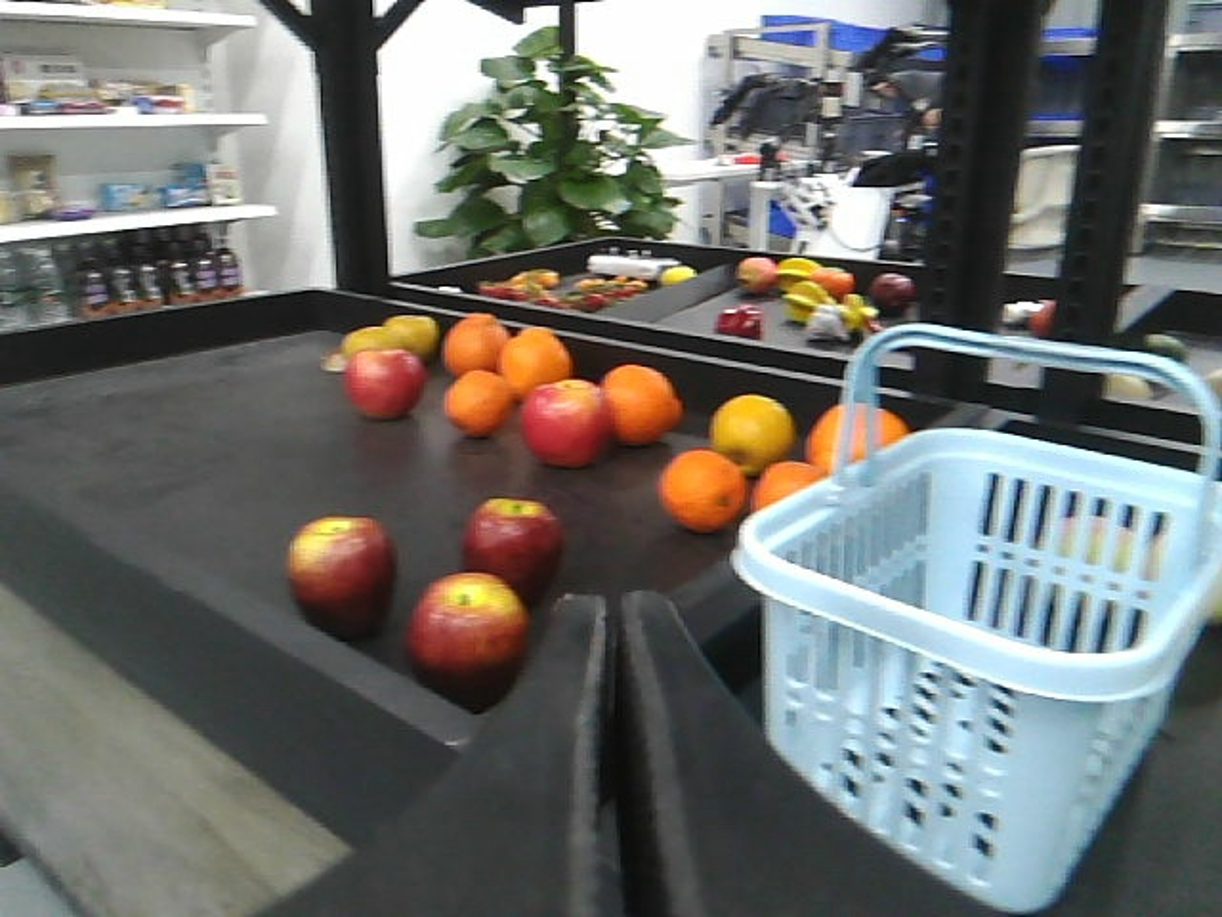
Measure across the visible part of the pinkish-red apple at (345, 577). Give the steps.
Physical span ≈ 7.1 cm
Edge pixels: (289, 577), (394, 577)
Span in the image = 394 − 289 = 105 px
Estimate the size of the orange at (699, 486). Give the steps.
Physical span ≈ 7.6 cm
Edge pixels: (673, 459), (733, 520)
Span in the image = √((733 − 673)² + (520 − 459)²) = 86 px
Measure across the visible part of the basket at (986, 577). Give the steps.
Physical span ≈ 21.3 cm
Edge pixels: (823, 479), (1172, 688)
Span in the image = √((1172 − 823)² + (688 − 479)²) = 407 px
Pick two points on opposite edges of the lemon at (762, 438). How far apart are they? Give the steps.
Physical span ≈ 8.4 cm
Edge pixels: (721, 406), (786, 456)
Span in the image = √((786 − 721)² + (456 − 406)²) = 82 px
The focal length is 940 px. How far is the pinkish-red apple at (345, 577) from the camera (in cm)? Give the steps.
Distance = focal length × physical span / span in the image = 940 × 7.1 / 105 = 63.6 cm
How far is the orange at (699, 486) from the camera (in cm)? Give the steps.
Distance = focal length × physical span / span in the image = 940 × 7.6 / 86 = 83.1 cm
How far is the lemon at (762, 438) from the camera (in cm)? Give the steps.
Distance = focal length × physical span / span in the image = 940 × 8.4 / 82 = 96.3 cm
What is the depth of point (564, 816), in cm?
7.0
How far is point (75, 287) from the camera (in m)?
2.951
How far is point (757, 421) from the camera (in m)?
0.953
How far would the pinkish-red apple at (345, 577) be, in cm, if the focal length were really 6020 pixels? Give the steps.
Distance = focal length × physical span / span in the image = 6020 × 7.1 / 105 = 407.1 cm
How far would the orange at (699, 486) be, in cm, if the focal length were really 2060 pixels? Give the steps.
Distance = focal length × physical span / span in the image = 2060 × 7.6 / 86 = 182.0 cm
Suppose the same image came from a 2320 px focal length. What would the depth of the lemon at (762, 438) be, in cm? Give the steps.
Distance = focal length × physical span / span in the image = 2320 × 8.4 / 82 = 237.7 cm
